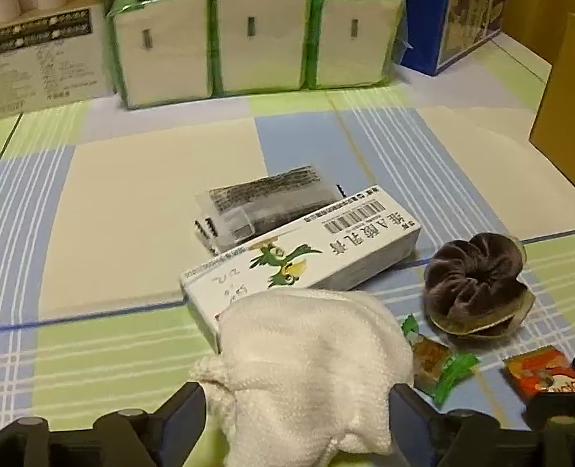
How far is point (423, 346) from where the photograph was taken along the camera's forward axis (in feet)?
0.679

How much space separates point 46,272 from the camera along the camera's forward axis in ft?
0.808

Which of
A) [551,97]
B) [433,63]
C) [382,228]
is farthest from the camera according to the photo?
[433,63]

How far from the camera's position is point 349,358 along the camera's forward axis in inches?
6.20

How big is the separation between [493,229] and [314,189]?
0.408 ft

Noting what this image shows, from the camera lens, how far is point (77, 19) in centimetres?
34.1

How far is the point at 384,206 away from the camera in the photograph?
0.255 m

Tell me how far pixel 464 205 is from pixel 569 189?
116mm

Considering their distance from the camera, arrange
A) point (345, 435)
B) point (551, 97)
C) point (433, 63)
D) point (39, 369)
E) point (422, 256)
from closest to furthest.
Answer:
point (345, 435) → point (39, 369) → point (422, 256) → point (551, 97) → point (433, 63)

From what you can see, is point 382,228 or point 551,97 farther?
point 551,97

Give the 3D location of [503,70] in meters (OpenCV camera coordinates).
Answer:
(0.264, -0.209, 0.505)

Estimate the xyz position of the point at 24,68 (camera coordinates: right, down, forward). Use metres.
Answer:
(-0.238, -0.156, 0.354)

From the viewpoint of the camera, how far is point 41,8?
323 millimetres

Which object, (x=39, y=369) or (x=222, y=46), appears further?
(x=222, y=46)

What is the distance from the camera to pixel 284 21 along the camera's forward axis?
1.190ft

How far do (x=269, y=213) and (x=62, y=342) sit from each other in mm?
131

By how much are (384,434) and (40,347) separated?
17.5 cm

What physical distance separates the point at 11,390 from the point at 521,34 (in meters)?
0.858

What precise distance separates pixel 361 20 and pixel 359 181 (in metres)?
0.166

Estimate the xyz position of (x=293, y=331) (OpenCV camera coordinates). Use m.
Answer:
(0.002, 0.034, 0.157)

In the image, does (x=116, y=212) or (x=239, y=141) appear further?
(x=239, y=141)

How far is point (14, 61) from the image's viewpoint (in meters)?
0.345

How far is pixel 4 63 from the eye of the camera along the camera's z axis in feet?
1.122
